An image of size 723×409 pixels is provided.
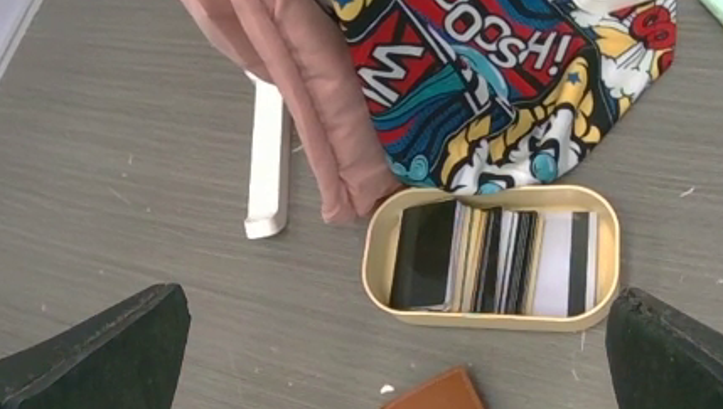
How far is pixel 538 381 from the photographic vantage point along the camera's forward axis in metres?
0.519

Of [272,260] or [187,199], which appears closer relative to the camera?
[272,260]

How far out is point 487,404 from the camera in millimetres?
526

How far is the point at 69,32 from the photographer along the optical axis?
0.867m

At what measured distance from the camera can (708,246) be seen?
1.673 feet

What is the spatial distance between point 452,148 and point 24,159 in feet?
1.731

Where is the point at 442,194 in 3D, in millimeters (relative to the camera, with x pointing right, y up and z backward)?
(63, 8, -562)

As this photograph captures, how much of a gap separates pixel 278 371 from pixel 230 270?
10.7 cm

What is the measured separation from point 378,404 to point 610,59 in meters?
0.333

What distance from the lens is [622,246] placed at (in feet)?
1.753

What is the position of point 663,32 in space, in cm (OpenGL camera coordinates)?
(24.7, 14.0, -58.2)

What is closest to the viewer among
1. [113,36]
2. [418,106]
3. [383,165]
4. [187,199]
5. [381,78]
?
[381,78]

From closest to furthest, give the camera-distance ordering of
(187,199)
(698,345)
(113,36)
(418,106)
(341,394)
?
1. (698,345)
2. (418,106)
3. (341,394)
4. (187,199)
5. (113,36)

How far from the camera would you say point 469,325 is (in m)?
0.540

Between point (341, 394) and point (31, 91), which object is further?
point (31, 91)

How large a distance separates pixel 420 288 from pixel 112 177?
37.2cm

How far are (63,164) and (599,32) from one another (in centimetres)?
55.3

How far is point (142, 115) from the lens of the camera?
2.528 feet

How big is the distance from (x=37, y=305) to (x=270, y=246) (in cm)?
25.2

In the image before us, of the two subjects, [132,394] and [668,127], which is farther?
[668,127]

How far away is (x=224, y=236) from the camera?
67.2 centimetres

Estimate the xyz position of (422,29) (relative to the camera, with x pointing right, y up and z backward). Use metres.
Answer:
(0.034, 0.098, -0.407)

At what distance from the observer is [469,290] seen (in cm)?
53.7
